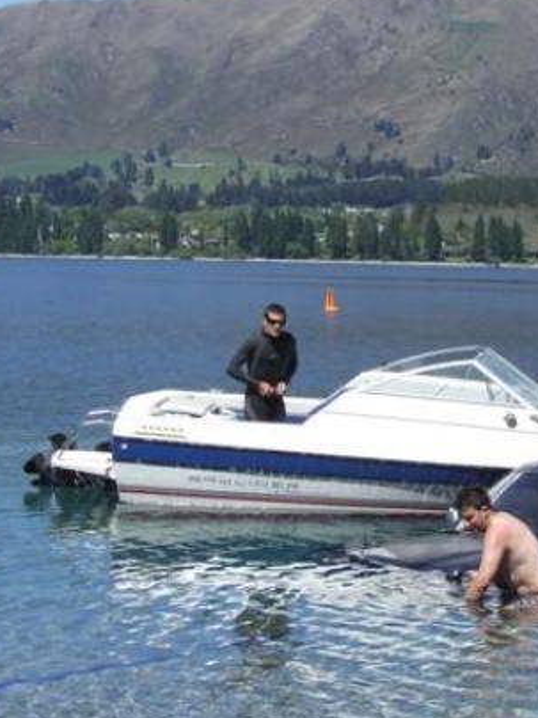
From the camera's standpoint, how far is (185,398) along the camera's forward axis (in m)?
30.7

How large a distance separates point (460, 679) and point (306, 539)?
8970mm

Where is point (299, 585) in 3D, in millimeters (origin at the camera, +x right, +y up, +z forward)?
(389, -2923, 22527)

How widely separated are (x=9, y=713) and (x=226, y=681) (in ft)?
7.74

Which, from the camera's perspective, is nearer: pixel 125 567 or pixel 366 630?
pixel 366 630

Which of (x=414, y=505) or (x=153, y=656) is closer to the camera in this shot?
(x=153, y=656)

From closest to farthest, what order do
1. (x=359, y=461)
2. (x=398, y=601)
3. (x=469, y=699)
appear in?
(x=469, y=699), (x=398, y=601), (x=359, y=461)

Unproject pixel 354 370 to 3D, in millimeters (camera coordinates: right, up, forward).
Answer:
(3354, -456, 68809)

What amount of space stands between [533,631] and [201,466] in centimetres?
992

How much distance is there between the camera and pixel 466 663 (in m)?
17.9

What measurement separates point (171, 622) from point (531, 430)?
9.06m

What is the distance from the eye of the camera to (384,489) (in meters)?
27.7

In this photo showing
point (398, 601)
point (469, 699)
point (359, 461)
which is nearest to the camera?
point (469, 699)

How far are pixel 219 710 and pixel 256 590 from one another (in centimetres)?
580

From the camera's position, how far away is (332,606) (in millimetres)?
21056

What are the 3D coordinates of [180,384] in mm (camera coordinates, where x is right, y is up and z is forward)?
(-3049, -890, 60308)

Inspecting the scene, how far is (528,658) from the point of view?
18119mm

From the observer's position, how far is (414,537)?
26360 millimetres

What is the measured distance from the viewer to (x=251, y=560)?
964 inches

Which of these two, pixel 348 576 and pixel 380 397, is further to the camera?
pixel 380 397

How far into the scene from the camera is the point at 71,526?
27700 millimetres

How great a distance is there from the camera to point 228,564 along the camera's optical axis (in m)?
24.2

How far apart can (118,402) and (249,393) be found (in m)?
23.2
